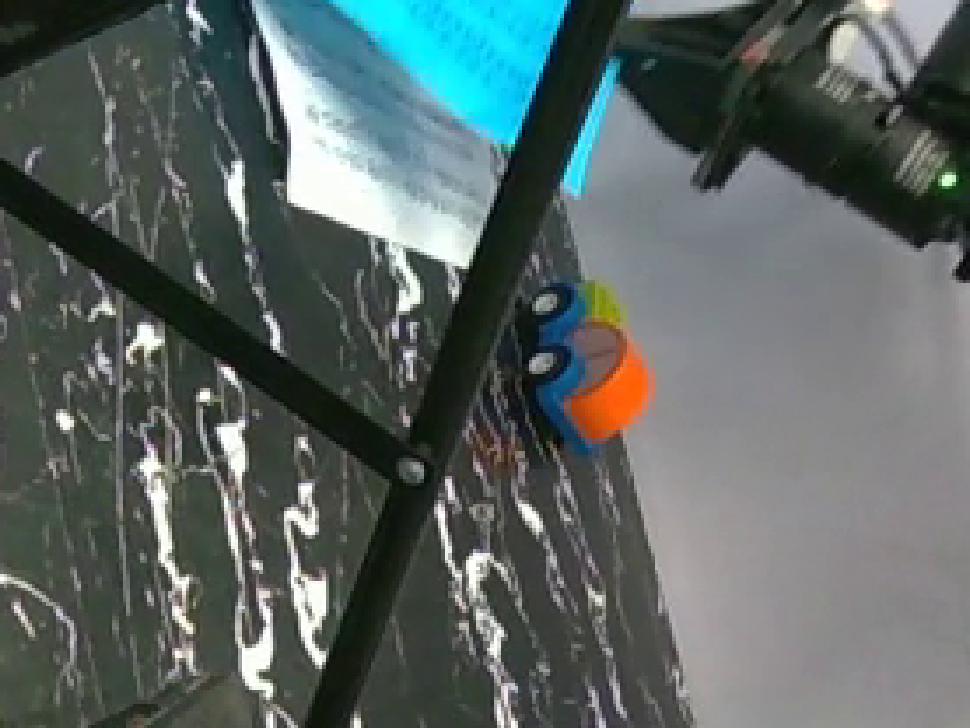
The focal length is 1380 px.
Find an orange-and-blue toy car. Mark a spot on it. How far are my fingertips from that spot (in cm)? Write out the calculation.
Where the fingertips would meet: pixel (646, 714), depth ≈ 14.9 cm
Orange-and-blue toy car: pixel (586, 362), depth ≈ 74.0 cm
Ahead = object depth - fingertip depth = 74.0 - 14.9 = 59.1 cm
Right of the fingertips ≈ -4.0 cm
Down from the fingertips ≈ -11.7 cm
Straight-line distance = sqrt(ahead^2 + right^2 + down^2) = sqrt(59.1^2 + (-4.0)^2 + (-11.7)^2) = 60.4 cm
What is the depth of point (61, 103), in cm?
43.0
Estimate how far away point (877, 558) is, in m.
0.85
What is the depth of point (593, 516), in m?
0.79
